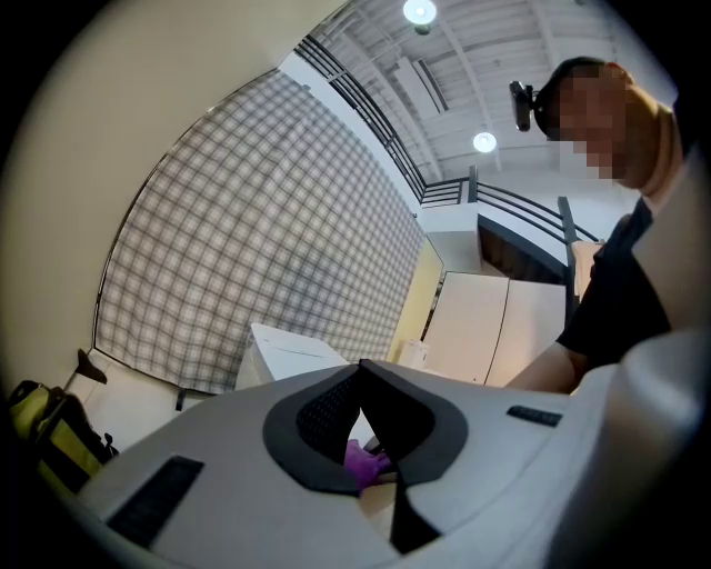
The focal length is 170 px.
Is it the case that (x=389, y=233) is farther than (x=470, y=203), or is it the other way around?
(x=470, y=203)

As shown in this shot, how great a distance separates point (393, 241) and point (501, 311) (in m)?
1.70

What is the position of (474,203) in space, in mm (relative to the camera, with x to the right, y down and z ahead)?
(2118, -1425, 2467)

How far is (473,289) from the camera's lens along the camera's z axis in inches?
80.57

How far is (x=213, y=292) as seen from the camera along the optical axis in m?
0.59

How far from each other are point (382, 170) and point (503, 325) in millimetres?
2172

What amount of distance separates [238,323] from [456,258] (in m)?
3.54

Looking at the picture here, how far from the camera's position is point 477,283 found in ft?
6.71

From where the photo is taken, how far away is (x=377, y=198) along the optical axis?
1169 millimetres

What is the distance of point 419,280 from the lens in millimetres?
1825

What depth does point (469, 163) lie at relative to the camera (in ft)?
11.65

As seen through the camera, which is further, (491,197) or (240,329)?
(491,197)

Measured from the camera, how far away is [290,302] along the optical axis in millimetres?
834

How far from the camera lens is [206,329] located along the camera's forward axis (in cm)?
57.5

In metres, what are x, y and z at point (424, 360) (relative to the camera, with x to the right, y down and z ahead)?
(0.723, 0.814, 1.605)

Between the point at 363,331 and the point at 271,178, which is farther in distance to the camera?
the point at 363,331

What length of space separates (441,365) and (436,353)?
0.16m

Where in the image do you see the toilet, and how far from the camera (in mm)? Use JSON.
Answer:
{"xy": [288, 353], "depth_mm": 516}

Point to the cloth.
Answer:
(360, 457)
